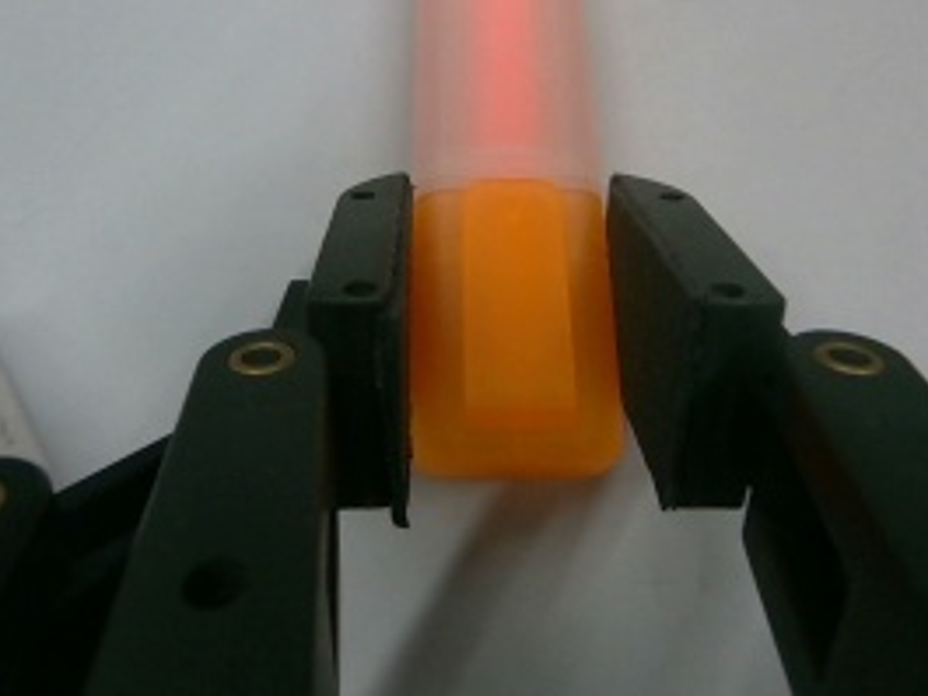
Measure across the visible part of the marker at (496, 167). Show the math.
Real span: about 2.4 cm
Edges: (414, 167), (597, 167)
Span in pixels = 597 - 414 = 183 px
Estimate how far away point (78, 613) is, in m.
0.063
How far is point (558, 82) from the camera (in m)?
0.101
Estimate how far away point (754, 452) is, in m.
0.077
